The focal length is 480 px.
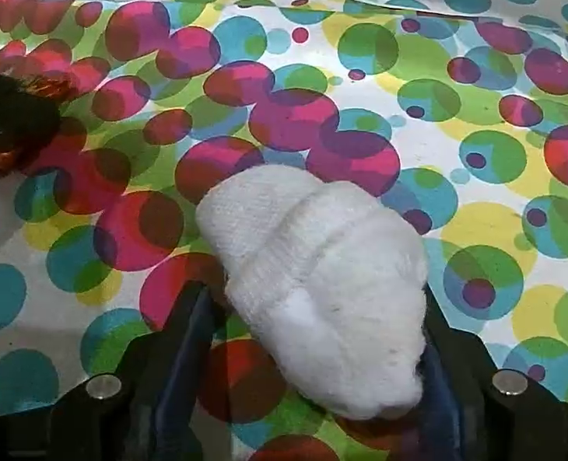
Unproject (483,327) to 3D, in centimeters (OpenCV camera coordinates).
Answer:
(5.5, 2.8, 12.4)

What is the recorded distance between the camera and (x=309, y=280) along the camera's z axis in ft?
0.328

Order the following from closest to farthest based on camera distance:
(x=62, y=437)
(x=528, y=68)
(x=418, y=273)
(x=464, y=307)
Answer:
(x=62, y=437)
(x=418, y=273)
(x=464, y=307)
(x=528, y=68)

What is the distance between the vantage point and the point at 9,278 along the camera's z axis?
0.141 metres

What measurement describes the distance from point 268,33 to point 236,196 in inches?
4.07

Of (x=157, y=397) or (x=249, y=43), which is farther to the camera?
(x=249, y=43)

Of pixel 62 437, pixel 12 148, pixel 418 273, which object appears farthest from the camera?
pixel 12 148

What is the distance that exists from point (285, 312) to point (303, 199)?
0.027 metres

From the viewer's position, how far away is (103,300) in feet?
0.447

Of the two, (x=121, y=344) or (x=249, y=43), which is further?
(x=249, y=43)

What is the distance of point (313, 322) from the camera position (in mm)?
98

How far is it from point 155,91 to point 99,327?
9.8 cm

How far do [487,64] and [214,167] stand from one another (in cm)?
11.9

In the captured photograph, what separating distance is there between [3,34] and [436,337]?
256mm

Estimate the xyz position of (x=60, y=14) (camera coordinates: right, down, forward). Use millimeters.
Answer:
(-113, -104, 202)

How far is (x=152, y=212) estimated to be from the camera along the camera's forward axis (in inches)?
5.99

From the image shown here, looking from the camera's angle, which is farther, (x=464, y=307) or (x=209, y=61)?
(x=209, y=61)

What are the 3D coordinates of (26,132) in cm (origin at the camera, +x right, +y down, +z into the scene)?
(-9.3, -3.3, 15.3)

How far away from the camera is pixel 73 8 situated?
0.200m

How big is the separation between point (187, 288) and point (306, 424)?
4.5 cm

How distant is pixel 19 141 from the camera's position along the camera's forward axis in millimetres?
154

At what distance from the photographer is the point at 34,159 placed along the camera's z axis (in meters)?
0.168

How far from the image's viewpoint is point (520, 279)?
0.130 m
